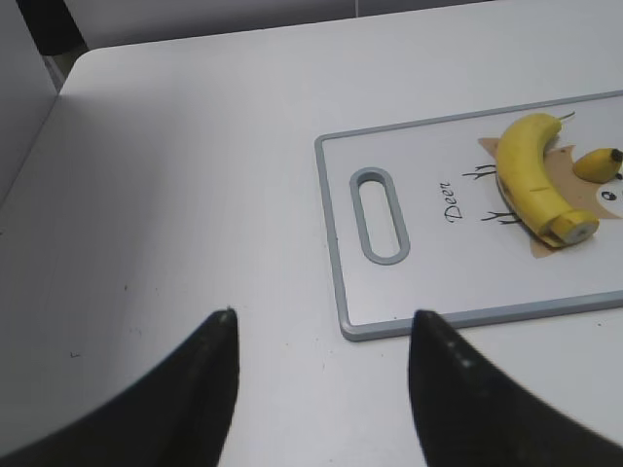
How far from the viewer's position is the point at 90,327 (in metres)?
0.378

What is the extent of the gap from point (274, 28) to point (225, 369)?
61.7 centimetres

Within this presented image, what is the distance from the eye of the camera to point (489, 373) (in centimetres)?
8.7

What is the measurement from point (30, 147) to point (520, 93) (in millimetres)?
529

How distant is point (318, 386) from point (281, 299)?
76mm

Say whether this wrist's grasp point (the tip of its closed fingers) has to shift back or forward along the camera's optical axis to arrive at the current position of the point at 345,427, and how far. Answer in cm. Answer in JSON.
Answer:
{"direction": "forward", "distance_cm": 19.6}

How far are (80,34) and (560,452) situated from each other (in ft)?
2.602

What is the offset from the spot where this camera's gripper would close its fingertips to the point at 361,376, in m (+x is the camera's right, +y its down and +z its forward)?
(0.031, 0.079, 0.217)

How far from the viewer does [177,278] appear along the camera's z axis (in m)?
0.401

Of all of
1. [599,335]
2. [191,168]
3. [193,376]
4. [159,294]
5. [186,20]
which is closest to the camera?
[193,376]

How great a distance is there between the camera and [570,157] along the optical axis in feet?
1.425

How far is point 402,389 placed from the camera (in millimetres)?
329

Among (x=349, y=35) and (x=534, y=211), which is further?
(x=349, y=35)

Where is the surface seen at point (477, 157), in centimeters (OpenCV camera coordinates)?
(15.3, -5.8, 45.0)

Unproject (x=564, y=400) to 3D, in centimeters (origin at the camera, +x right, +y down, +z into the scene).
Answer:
(16.3, 11.9, 31.6)

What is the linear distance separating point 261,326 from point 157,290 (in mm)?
96

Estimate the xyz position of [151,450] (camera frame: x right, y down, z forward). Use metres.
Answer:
(-0.022, 0.031, 0.065)

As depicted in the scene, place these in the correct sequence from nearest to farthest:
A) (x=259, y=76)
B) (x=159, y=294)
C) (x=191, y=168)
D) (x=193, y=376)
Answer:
1. (x=193, y=376)
2. (x=159, y=294)
3. (x=191, y=168)
4. (x=259, y=76)

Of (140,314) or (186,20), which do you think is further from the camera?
(186,20)

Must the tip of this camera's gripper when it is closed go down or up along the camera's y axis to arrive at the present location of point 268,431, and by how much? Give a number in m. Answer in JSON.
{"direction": "down", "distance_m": 0.109}

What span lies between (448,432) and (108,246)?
397mm

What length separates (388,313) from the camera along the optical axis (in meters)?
0.359

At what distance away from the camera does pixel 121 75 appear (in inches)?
23.54

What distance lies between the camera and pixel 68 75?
607mm

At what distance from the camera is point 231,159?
48.9 centimetres

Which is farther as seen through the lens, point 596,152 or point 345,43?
point 345,43

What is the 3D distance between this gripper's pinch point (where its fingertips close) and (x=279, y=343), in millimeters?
247
